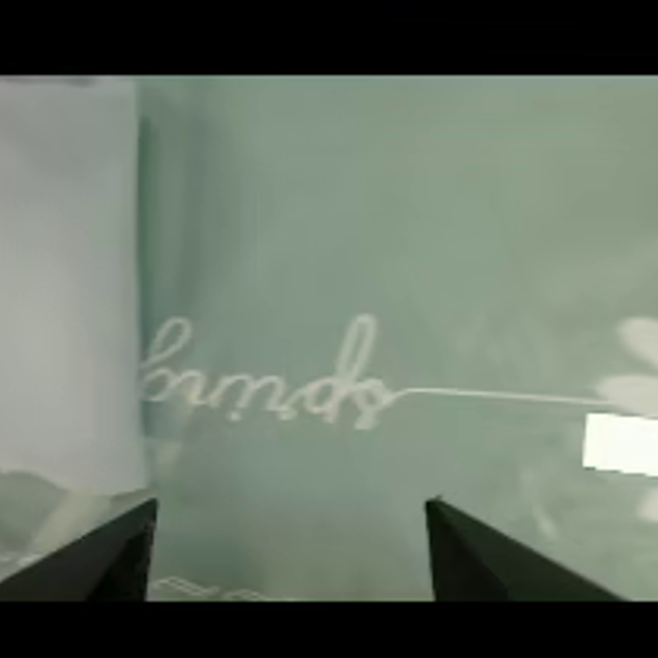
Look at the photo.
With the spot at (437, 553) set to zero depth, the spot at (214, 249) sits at 7.2 centimeters.
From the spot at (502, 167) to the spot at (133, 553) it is 15.4 centimeters.
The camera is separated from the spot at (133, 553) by 16.5 centimeters.
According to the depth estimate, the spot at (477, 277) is 24.3 centimeters from the camera.
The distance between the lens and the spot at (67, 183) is 25.6 centimeters.
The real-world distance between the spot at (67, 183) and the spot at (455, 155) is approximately 13.5 centimeters.
